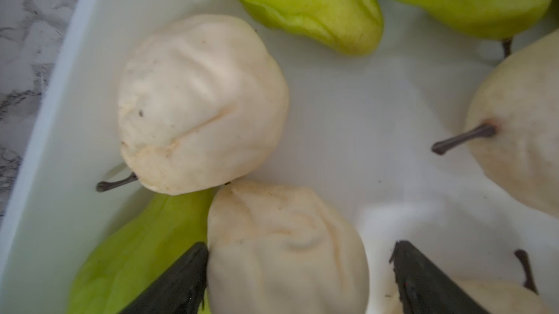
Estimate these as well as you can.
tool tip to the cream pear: 2 centimetres
